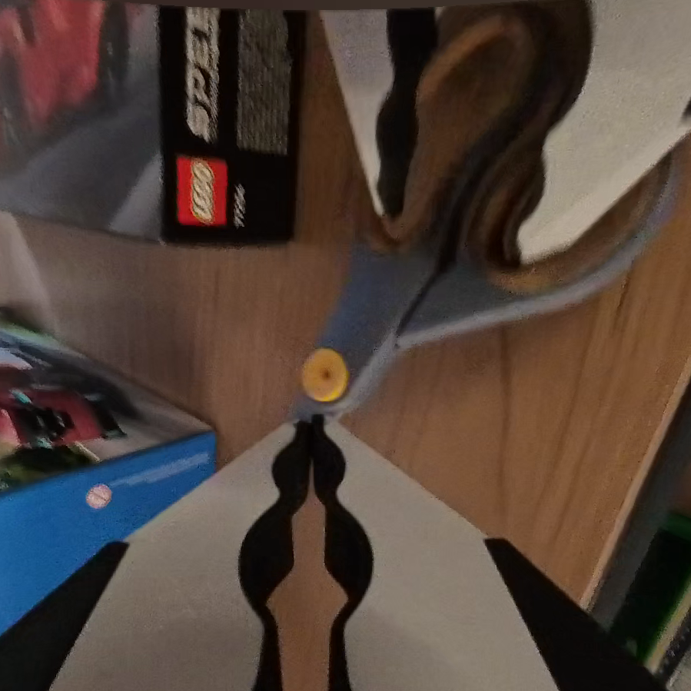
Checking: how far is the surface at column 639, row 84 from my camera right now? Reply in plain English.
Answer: The estimated depth of the surface at column 639, row 84 from the camera is 12.1 centimetres.
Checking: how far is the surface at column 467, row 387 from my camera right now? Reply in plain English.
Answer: The estimated depth of the surface at column 467, row 387 from the camera is 21.2 centimetres.
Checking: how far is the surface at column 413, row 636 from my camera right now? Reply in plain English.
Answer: The estimated depth of the surface at column 413, row 636 from the camera is 7.4 centimetres.
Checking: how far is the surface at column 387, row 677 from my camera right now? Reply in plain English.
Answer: The estimated depth of the surface at column 387, row 677 from the camera is 6.7 centimetres.
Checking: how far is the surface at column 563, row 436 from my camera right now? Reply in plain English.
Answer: The estimated depth of the surface at column 563, row 436 from the camera is 19.2 centimetres.
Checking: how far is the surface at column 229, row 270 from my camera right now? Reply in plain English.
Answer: The estimated depth of the surface at column 229, row 270 from the camera is 28.7 centimetres.
